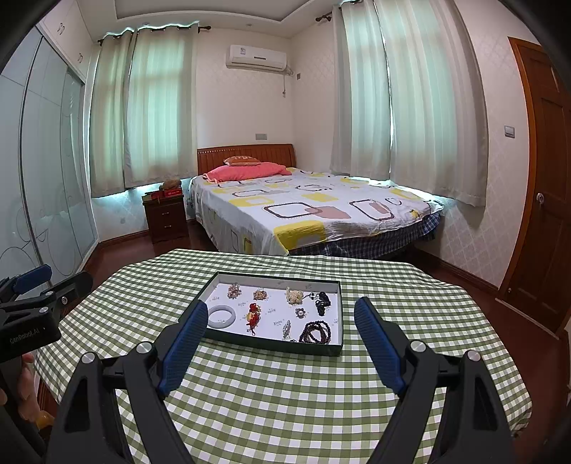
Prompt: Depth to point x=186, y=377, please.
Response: As far as I can tell, point x=186, y=377 is 0.29m from the camera.

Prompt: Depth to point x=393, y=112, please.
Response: As far as I can tell, point x=393, y=112 is 1.53m from the camera.

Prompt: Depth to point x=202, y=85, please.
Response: As far as I can tell, point x=202, y=85 is 2.17m from the camera.

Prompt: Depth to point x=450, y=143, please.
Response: As far as I can tell, point x=450, y=143 is 1.18m from the camera.

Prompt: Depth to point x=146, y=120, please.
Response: As far as I can tell, point x=146, y=120 is 1.88m from the camera.

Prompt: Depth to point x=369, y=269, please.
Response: As far as I can tell, point x=369, y=269 is 0.67m from the camera.

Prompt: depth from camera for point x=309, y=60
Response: Seen from the camera, point x=309, y=60 lies at a depth of 2.28m.

